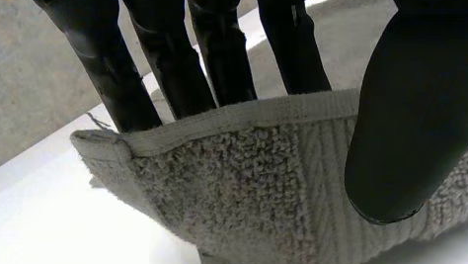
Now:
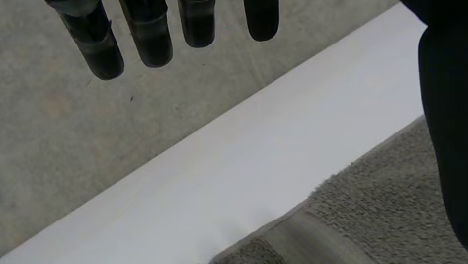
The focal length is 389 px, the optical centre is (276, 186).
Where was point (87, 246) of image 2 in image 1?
[46, 173]
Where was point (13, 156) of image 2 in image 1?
out of view
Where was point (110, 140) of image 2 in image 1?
[67, 74]
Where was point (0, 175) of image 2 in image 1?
out of view
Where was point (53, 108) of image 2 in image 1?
[4, 36]
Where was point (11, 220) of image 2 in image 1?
out of view
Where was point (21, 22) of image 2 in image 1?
out of view
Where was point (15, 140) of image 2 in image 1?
out of view
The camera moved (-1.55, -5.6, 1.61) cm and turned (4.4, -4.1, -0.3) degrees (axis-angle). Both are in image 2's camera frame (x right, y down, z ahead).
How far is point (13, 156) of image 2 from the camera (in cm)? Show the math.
Same point in image 1: out of view, so can't triangulate
Depth ~ 57.1 cm
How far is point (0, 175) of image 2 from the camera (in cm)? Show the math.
Same point in image 1: out of view, so can't triangulate
Depth ~ 57.0 cm
